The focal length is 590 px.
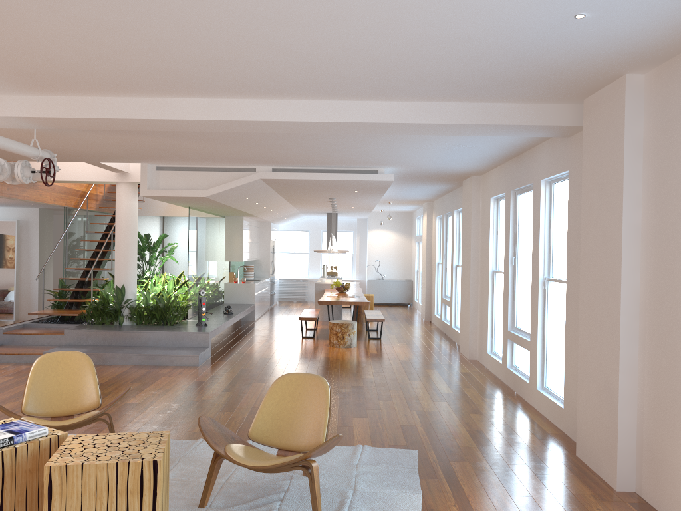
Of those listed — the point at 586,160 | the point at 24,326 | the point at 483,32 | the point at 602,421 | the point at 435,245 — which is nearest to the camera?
the point at 483,32

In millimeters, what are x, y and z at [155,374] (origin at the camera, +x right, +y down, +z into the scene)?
(-2294, 1478, 7304)

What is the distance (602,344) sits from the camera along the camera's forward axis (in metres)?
4.22

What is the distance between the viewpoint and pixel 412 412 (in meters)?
5.80

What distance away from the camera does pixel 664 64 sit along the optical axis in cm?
370

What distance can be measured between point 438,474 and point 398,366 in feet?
12.8

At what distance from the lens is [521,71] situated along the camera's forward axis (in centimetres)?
392

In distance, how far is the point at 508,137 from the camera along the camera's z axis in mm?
5715

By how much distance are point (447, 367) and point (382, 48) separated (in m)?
5.46

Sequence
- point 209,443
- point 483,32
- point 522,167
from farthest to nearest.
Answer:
point 522,167 → point 209,443 → point 483,32

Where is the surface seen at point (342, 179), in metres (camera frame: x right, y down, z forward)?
(0.02, -1.01, 7.92)

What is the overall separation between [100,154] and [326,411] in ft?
16.3

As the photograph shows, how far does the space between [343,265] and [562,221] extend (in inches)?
490

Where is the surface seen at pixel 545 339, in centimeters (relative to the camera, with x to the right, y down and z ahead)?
(207, 84, 596)

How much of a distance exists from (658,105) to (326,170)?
488 centimetres

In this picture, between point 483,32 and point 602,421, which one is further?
point 602,421

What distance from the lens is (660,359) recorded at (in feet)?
12.1

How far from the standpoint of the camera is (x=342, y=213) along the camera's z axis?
1526 centimetres

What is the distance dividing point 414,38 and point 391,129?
169 centimetres

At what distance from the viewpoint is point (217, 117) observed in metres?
4.79

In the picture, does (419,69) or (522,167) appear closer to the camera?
(419,69)

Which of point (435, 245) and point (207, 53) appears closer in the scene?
point (207, 53)

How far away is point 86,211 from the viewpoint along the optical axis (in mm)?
11479
